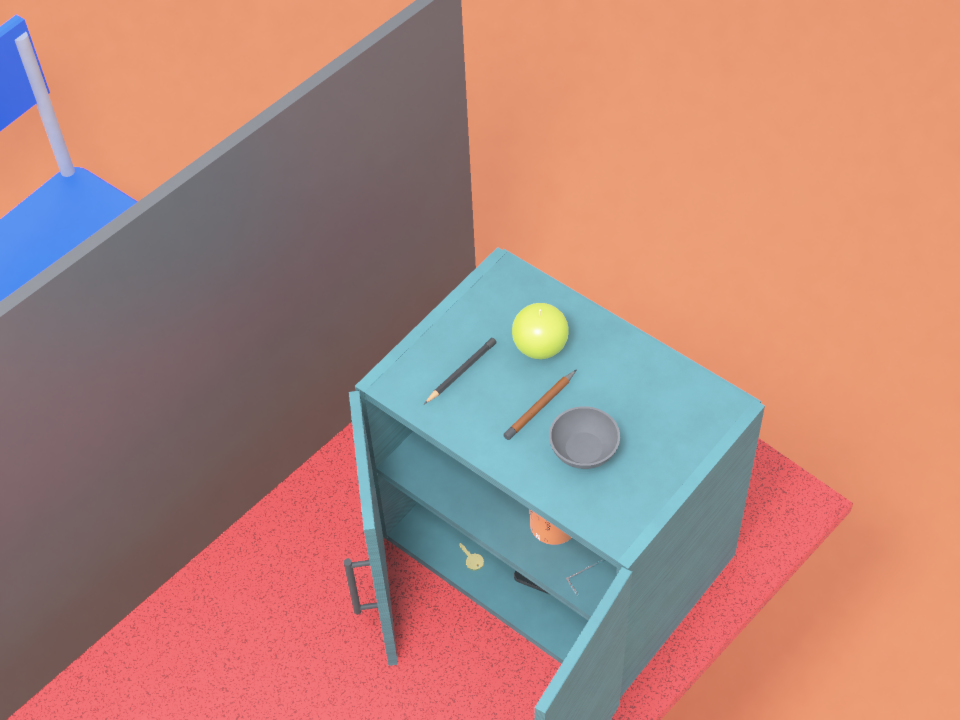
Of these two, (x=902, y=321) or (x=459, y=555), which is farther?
(x=902, y=321)

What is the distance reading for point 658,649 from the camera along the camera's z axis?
2.256 meters

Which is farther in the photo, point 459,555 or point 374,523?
point 459,555

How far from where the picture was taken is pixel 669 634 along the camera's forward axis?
7.426 feet

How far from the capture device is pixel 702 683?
2.955 m

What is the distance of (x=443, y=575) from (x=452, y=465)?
20.2cm

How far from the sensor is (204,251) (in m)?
2.182

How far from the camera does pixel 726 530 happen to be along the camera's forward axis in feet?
7.277

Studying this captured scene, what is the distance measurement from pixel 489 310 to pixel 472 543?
0.404 meters

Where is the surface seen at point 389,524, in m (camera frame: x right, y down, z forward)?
(-0.135, 0.246, 2.354)

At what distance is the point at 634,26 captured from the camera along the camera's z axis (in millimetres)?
4028

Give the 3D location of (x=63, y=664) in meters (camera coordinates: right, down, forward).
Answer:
(-0.662, 0.484, 2.503)

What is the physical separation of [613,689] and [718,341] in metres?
1.438

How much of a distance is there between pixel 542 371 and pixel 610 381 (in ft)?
0.297

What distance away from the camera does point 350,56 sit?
219.9 cm

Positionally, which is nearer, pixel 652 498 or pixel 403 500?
pixel 652 498

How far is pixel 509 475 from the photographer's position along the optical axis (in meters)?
1.983
